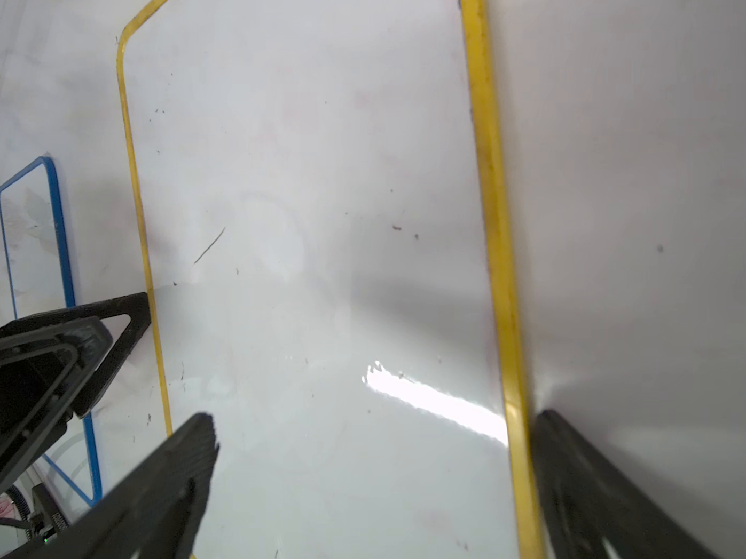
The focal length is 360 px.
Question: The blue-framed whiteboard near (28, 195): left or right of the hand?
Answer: left

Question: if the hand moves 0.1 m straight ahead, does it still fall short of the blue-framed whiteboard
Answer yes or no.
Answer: yes

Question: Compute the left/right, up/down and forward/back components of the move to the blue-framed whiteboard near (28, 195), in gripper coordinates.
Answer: left 0.350 m, then down 0.035 m, then forward 0.273 m

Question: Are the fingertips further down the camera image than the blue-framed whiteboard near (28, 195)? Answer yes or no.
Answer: yes

